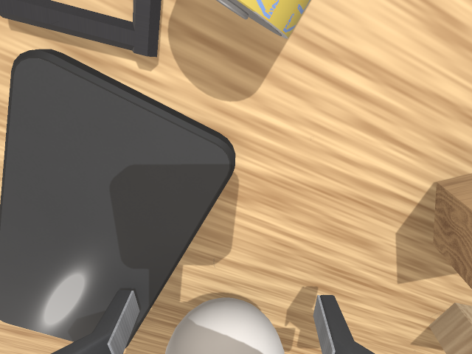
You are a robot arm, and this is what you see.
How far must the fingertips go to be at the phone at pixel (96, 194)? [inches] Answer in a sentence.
The distance separating the phone at pixel (96, 194) from the fingertips is 3.0 inches.
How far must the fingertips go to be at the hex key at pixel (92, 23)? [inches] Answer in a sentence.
The distance separating the hex key at pixel (92, 23) from the fingertips is 4.8 inches.
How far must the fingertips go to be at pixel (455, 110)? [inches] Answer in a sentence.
The distance separating pixel (455, 110) from the fingertips is 4.8 inches.
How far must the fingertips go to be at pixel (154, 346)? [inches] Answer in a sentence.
The distance separating pixel (154, 346) from the fingertips is 3.3 inches.
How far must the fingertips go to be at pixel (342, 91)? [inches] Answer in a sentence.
The distance separating pixel (342, 91) from the fingertips is 4.2 inches.
